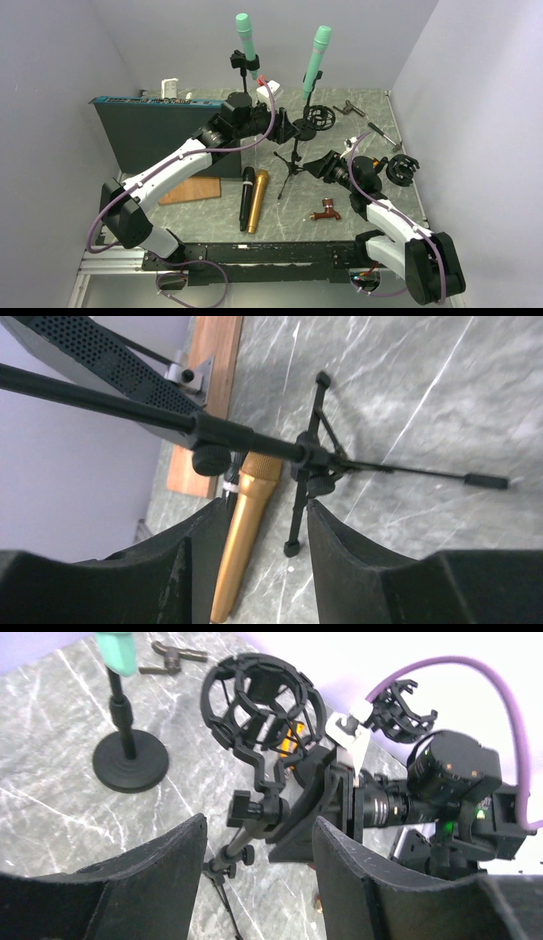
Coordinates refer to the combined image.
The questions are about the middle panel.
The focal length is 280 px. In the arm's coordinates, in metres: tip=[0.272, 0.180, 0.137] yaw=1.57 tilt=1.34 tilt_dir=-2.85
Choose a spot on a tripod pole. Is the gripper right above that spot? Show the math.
Tripod pole: at (192, 423)
Going straight down, the gripper lands at: (387, 523)
Offset right in the image ~ -0.021 m
Offset up in the image ~ 0.044 m
Image right, in the arm's axes = (cos(yaw), sin(yaw)) = (cos(1.57), sin(1.57)) = (0.001, 1.000)
Image up, in the arm's axes = (-sin(yaw), cos(yaw)) = (-1.000, 0.001)
Move = offset right * image right + offset up * image up = -0.021 * (0.001, 1.000) + 0.044 * (-1.000, 0.001) = (-0.044, -0.021) m
Target = tip + move = (0.272, 0.180) + (-0.044, -0.021) = (0.228, 0.159) m
Distance to move = sqrt((-0.044)**2 + (-0.021)**2) = 0.049 m
Lined up (within 0.02 m)? 0.049 >= 0.02, so no
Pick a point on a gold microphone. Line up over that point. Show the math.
Gold microphone: at (246, 528)
Going straight down, the gripper lands at: (387, 523)
Offset right in the image ~ -0.164 m
Offset up in the image ~ 0.010 m
Image right, in the arm's axes = (cos(yaw), sin(yaw)) = (cos(1.57), sin(1.57)) = (0.001, 1.000)
Image up, in the arm's axes = (-sin(yaw), cos(yaw)) = (-1.000, 0.001)
Move = offset right * image right + offset up * image up = -0.164 * (0.001, 1.000) + 0.010 * (-1.000, 0.001) = (-0.010, -0.164) m
Target = tip + move = (0.272, 0.180) + (-0.010, -0.164) = (0.262, 0.016) m
Distance to move = sqrt((-0.010)**2 + (-0.164)**2) = 0.164 m
Already lined up (within 0.02 m)? 0.164 >= 0.02, so no
